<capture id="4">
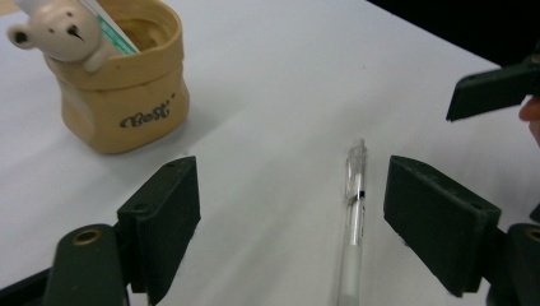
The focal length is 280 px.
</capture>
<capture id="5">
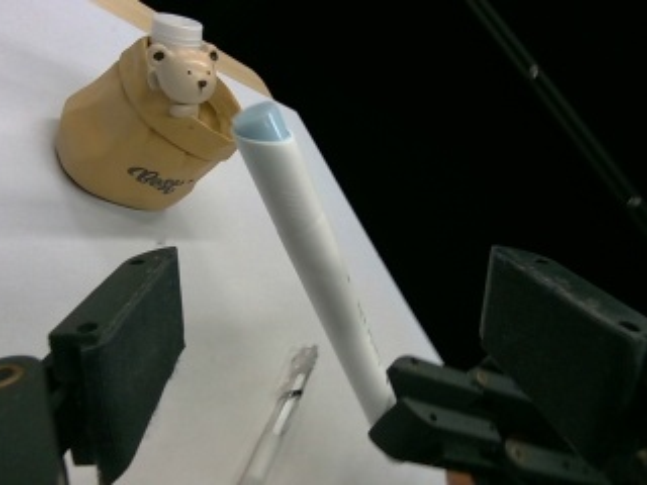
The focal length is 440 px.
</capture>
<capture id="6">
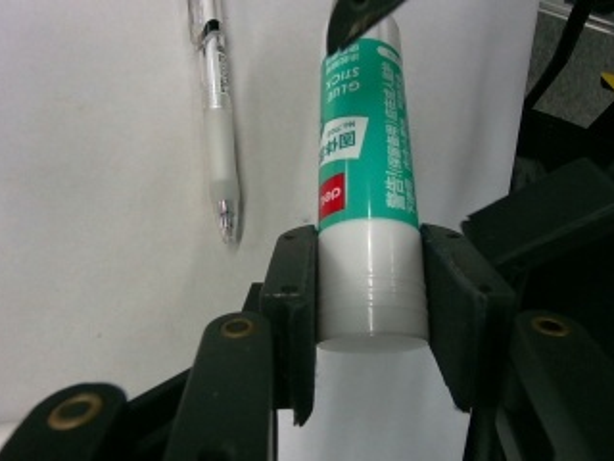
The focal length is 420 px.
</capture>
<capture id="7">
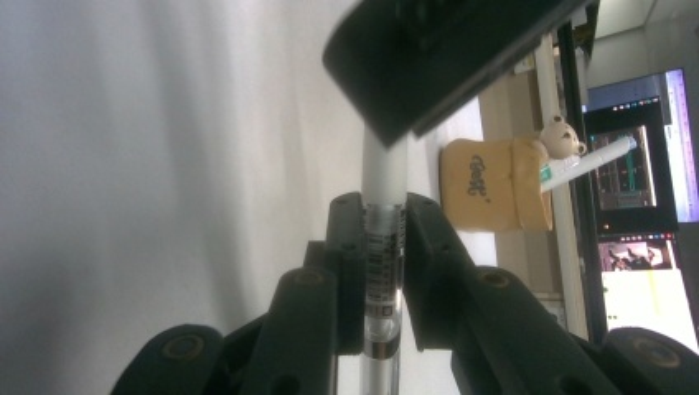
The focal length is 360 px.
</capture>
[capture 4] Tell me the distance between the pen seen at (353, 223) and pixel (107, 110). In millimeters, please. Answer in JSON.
{"value_mm": 172}
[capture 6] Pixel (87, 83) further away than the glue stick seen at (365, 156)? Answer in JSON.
{"value": true}
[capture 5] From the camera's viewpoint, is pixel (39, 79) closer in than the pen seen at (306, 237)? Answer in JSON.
{"value": false}
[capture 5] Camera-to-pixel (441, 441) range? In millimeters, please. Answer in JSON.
{"value_mm": 148}
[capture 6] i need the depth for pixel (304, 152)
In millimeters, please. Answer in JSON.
{"value_mm": 180}
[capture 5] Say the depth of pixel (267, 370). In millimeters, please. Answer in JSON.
{"value_mm": 283}
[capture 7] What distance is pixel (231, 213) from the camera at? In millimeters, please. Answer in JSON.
{"value_mm": 117}
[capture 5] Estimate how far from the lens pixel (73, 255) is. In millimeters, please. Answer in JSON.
{"value_mm": 211}
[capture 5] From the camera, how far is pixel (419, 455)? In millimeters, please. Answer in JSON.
{"value_mm": 151}
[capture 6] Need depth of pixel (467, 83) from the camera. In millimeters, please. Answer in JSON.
{"value_mm": 196}
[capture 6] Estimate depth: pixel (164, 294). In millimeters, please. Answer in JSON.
{"value_mm": 160}
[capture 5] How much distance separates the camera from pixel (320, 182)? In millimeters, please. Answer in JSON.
{"value_mm": 560}
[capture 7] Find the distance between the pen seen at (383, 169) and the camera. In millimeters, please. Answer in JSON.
{"value_mm": 88}
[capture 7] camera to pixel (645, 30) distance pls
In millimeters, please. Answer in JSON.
{"value_mm": 3136}
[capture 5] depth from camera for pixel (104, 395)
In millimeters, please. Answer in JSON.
{"value_mm": 62}
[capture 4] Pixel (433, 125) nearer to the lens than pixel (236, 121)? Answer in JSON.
{"value": false}
